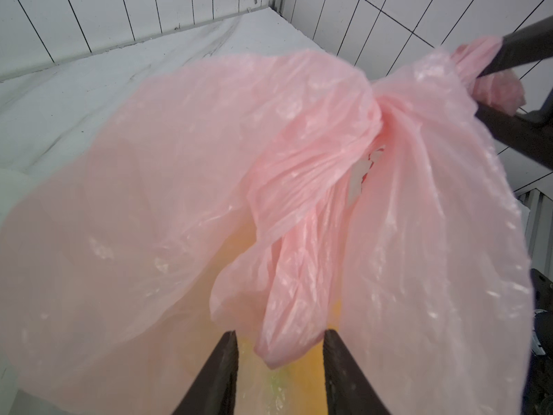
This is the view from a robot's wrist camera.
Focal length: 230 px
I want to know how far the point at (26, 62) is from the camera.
324 mm.

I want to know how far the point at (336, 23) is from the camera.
552 mm.

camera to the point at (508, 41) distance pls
101 mm.

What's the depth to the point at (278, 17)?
542 mm.

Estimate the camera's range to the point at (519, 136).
107 mm.

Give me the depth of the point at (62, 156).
275 mm.

